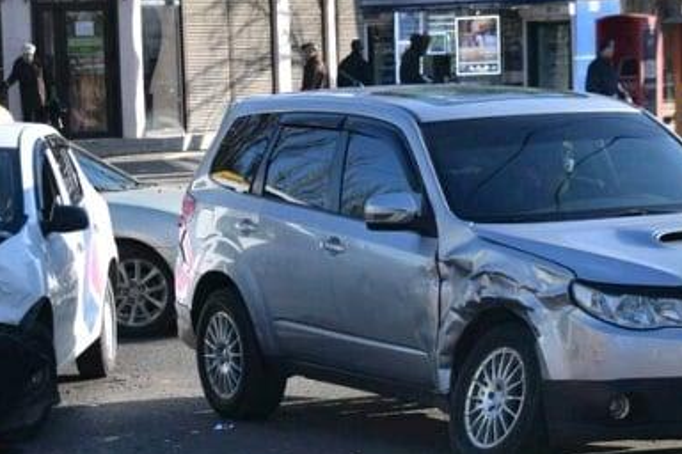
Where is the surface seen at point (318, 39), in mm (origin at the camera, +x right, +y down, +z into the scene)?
(-434, -3604, 39619)

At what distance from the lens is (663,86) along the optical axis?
106ft

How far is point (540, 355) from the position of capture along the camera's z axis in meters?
8.83

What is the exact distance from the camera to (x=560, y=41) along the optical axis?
3309cm

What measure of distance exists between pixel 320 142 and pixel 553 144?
1.37 m

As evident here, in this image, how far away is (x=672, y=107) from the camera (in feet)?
106

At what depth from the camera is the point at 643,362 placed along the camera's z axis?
8548mm

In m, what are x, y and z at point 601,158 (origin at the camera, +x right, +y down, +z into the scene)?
(1.26, -0.33, 10.08)

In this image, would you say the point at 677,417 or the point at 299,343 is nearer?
the point at 677,417

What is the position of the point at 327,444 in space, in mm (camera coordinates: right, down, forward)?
(-67, 1113, 10447)

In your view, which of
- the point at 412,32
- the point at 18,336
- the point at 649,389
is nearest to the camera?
the point at 649,389

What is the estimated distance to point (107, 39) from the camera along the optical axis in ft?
115

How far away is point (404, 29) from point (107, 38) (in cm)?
527

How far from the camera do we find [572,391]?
341 inches

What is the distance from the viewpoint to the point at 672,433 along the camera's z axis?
8607 millimetres

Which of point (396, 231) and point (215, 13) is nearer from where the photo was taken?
point (396, 231)

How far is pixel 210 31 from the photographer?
3690cm

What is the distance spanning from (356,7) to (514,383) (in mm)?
29295

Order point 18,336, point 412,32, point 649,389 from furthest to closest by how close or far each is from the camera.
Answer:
point 412,32
point 18,336
point 649,389

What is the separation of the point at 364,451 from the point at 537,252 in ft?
5.65

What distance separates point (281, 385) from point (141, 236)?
3731mm

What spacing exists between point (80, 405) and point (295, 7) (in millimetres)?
27674

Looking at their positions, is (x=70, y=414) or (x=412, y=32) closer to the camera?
(x=70, y=414)
